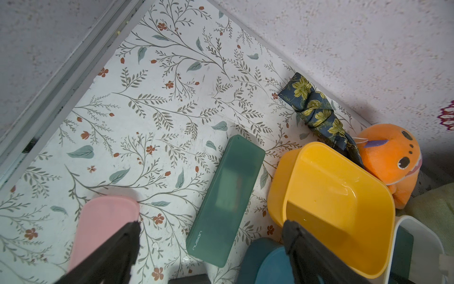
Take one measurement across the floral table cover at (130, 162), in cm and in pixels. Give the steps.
True size ~ 35.8 cm
Endpoints: (70, 113), (243, 254)
Apparent size = sqrt((243 - 70)**2 + (254 - 113)**2) = 223 px
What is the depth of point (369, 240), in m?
0.31
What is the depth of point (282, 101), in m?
0.34
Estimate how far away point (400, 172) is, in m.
0.30
